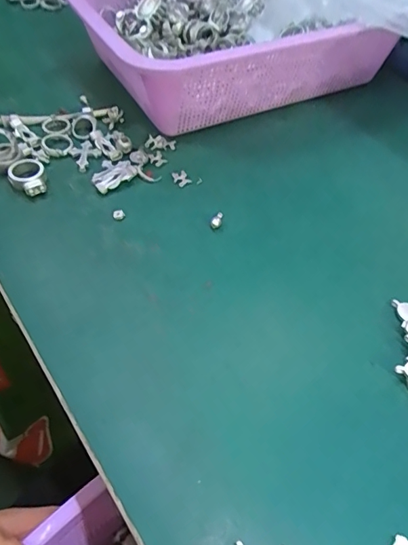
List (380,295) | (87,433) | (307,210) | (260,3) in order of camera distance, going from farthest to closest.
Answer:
(260,3) > (307,210) > (380,295) > (87,433)

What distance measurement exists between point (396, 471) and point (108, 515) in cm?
22.2

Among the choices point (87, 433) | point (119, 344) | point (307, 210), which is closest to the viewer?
point (87, 433)

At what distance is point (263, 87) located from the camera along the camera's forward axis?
1.256 feet

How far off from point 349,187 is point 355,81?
149 millimetres

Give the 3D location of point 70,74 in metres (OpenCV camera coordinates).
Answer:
(-0.137, -0.203, 0.462)

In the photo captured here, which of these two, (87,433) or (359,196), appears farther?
(359,196)

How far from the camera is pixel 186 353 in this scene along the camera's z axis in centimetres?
26.3

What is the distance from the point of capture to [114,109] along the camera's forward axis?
39.9 cm

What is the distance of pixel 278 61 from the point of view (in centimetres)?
35.8

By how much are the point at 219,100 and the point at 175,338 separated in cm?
21.1

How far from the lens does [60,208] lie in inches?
12.93

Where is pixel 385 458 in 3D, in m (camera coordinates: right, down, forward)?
(0.094, 0.096, 0.228)

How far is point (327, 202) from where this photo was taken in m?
0.340

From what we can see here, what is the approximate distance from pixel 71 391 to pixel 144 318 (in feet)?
0.194

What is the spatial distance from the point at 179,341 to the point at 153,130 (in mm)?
200

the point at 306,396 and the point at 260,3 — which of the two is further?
the point at 260,3

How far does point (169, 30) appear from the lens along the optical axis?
44.4cm

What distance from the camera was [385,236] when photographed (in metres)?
0.324

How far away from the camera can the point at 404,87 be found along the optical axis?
45.7cm

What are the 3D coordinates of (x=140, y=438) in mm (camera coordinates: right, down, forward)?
(-32, 85, 231)

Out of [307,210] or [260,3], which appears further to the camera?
[260,3]

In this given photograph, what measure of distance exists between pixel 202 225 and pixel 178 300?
0.067 meters
